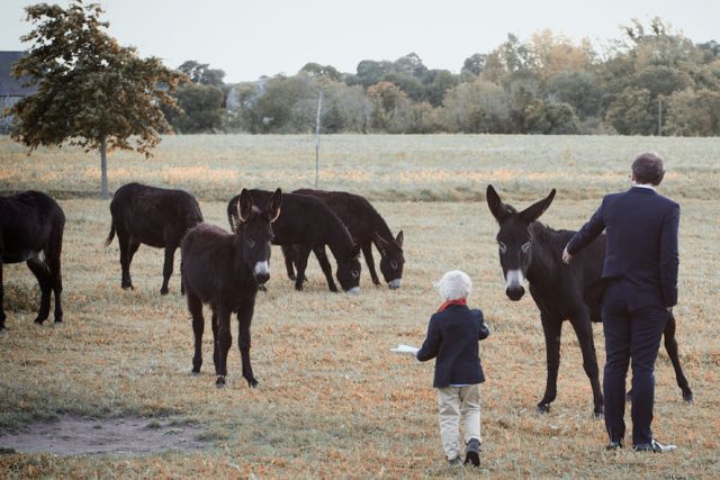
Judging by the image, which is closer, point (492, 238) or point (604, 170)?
point (492, 238)

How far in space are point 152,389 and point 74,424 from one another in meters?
1.22

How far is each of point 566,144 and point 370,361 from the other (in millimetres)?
54074

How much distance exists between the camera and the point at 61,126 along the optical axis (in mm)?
32062

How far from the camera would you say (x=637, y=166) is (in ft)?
23.4

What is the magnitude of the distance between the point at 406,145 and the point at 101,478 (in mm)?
55131

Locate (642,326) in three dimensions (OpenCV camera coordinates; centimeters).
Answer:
(214, 66, 704)

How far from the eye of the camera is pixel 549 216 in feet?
97.1

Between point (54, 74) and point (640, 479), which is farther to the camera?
point (54, 74)

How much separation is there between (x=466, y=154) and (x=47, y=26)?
27.3m

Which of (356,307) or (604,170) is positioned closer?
(356,307)

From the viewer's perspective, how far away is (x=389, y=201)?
3412cm

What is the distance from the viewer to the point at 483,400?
9.39 metres

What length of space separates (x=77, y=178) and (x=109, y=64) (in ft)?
21.9

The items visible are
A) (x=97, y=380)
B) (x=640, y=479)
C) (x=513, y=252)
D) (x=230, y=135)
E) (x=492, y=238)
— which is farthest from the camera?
(x=230, y=135)

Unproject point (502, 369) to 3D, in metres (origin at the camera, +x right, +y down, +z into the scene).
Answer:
(1.68, 1.53, 10.97)

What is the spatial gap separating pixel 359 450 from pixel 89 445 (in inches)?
90.6

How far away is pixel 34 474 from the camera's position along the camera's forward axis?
6.77 m

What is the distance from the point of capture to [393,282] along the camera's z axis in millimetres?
16938

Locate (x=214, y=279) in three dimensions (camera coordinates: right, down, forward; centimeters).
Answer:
(-159, 43, 1017)

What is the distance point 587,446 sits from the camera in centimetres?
757

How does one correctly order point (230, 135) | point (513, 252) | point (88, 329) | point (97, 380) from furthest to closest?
point (230, 135), point (88, 329), point (97, 380), point (513, 252)

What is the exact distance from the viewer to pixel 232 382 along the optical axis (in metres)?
10.0
